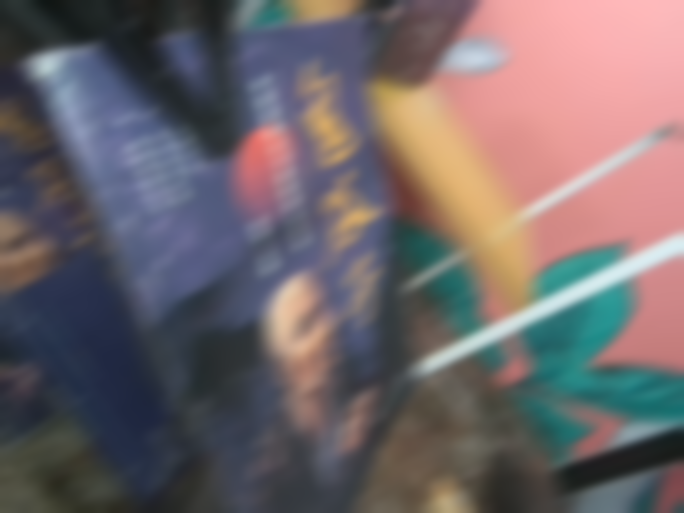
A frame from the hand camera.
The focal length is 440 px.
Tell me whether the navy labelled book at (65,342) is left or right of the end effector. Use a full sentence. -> To center on the navy labelled book at (65,342), the arm must translate left.
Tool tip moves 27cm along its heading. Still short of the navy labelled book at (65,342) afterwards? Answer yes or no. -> No
